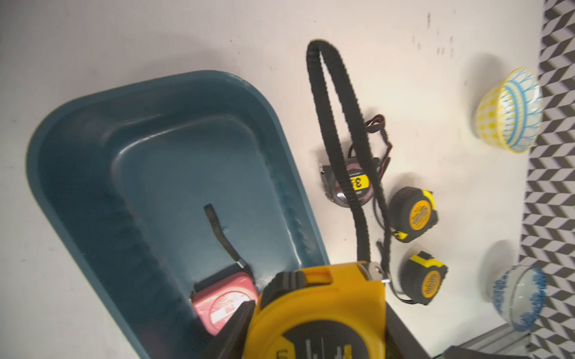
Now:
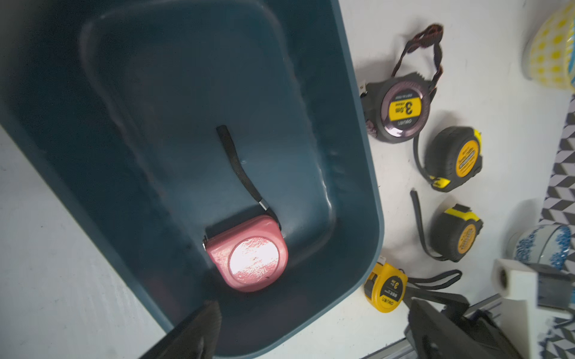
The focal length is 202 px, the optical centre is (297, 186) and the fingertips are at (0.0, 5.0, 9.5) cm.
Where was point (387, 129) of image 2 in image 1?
[341, 199]
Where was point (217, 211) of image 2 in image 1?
[204, 270]
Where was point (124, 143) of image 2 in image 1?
[134, 224]
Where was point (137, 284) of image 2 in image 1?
[134, 338]
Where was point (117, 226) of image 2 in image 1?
[123, 294]
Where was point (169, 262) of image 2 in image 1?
[162, 316]
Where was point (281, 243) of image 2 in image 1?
[254, 295]
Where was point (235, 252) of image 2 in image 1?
[214, 305]
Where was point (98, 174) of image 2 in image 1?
[113, 256]
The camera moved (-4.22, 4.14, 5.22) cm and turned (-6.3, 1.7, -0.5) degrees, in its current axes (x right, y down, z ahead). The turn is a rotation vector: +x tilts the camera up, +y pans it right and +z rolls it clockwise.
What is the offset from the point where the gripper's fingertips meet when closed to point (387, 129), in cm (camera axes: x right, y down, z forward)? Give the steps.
Same point in image 1: (341, 199)
Lens distortion: small
With the camera's turn undone = (341, 199) rotated by (6.3, -1.7, 0.5) degrees = (335, 177)
Parallax in x = 335 − 387 = -52 px
Pixels from centre = 335 − 297 = 38 px
Depth = (focal length × move right − pixels from centre × move ahead) ÷ parallax = (202 × (-4.22) − 38 × 5.22) ÷ (-52) = (-852.44 − 198.36) ÷ (-52) = -1050.8 ÷ (-52) = 20.2 cm
Right of the camera ≈ 8.9 cm
Down from the camera ≈ -5.4 cm
Offset = (right, down, depth) − fingertips = (8.9, -5.4, 20.2) − (0.0, 5.0, 9.5) = (8.9, -10.4, 10.7) cm
Would closing now pinch that exact spot? no
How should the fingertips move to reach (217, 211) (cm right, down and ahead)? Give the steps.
Same point in image 1: (204, 270)
Lens distortion: small, but non-square pixels can throw off triangulation
Depth by eye ≈ 18.1 cm
Right of the camera = (x − centre x) × depth ÷ focal length = (217 − 297) × 18.1 ÷ 202 = -7.2 cm
Down from the camera = (y − centre y) × depth ÷ focal length = (211 − 186) × 18.1 ÷ 202 = 2.2 cm
Offset = (right, down, depth) − fingertips = (-7.2, 2.2, 18.1) − (0.0, 5.0, 9.5) = (-7.2, -2.8, 8.6) cm
Would closing now pinch that exact spot? no
